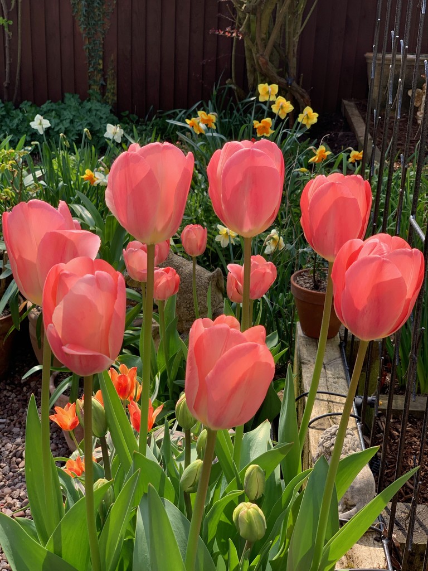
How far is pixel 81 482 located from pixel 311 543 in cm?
58

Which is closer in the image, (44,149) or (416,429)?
(416,429)

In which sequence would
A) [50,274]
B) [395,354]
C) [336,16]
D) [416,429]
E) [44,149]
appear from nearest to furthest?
1. [50,274]
2. [395,354]
3. [416,429]
4. [44,149]
5. [336,16]

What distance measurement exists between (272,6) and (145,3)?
2276mm

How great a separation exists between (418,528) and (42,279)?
1.35 m

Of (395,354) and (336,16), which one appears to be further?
(336,16)

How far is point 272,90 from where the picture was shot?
3.69 metres

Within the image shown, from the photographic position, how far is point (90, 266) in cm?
59

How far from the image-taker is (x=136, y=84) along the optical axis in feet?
24.7

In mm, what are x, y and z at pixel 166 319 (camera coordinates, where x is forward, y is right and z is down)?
(2205, -171, 124)

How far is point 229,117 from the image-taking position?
263 inches

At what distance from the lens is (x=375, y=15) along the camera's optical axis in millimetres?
6914

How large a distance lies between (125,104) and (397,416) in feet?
20.8

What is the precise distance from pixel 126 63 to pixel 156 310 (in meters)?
5.35

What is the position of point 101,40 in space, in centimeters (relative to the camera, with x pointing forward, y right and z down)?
(731, -135, -294)

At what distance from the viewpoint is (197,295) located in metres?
2.70

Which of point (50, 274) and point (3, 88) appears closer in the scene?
point (50, 274)

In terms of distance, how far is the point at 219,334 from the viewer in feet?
1.84

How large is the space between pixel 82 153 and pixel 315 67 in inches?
171

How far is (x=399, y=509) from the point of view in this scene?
1.70m

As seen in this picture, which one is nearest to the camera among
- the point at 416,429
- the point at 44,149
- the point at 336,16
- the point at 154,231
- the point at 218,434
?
the point at 154,231

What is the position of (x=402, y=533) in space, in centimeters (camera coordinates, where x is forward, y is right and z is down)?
(161, 50, 65)

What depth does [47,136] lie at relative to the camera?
693 centimetres
